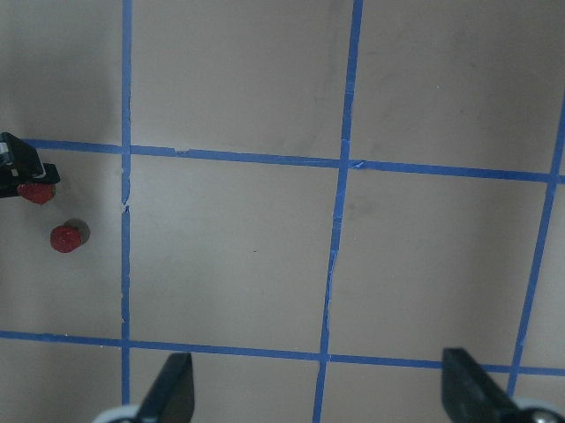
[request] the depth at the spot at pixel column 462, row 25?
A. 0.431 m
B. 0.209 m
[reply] A.
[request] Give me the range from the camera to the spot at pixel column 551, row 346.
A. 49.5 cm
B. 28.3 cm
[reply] A.
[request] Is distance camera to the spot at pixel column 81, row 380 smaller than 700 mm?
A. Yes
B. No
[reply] A.
